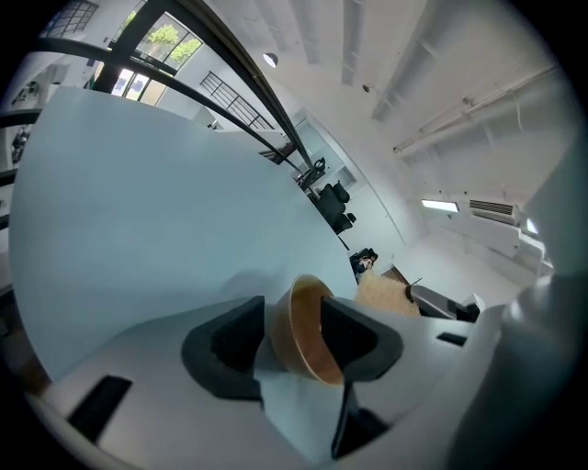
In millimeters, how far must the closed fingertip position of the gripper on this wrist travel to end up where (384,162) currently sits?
5417

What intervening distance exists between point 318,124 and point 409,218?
4.736m

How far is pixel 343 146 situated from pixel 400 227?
357.4 centimetres

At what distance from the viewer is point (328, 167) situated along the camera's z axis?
4.557 m

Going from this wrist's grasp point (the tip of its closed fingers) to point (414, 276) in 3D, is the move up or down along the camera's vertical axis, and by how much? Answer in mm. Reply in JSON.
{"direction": "down", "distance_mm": 1377}

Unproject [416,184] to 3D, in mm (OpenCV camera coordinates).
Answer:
(4350, -1724, 3846)

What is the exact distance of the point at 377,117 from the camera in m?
3.240

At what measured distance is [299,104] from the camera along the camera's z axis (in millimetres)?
3867

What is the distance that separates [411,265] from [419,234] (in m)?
1.410

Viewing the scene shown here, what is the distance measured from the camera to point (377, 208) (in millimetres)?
4488

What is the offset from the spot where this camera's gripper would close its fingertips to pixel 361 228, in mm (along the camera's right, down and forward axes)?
(2472, -247, 4713)

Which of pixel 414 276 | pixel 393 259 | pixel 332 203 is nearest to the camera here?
pixel 332 203

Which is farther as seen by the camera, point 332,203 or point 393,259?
point 393,259

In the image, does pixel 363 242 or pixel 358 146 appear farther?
pixel 363 242

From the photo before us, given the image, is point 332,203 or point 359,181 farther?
point 359,181

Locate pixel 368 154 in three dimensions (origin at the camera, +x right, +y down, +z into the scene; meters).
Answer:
(2.469, -2.608, 3.915)

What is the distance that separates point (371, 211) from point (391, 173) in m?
1.500

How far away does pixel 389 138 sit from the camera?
3552 mm

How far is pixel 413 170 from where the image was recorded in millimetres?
3580

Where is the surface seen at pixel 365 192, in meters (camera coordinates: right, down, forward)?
(2.456, -1.424, 4.402)

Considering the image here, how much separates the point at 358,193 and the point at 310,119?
3.148 m

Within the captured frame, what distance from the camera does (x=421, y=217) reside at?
13.738 feet

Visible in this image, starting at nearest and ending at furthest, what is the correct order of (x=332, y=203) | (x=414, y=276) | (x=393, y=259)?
1. (x=332, y=203)
2. (x=414, y=276)
3. (x=393, y=259)

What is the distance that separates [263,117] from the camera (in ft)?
12.546

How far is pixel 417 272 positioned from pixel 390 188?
3000mm

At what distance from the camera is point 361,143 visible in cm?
383.7
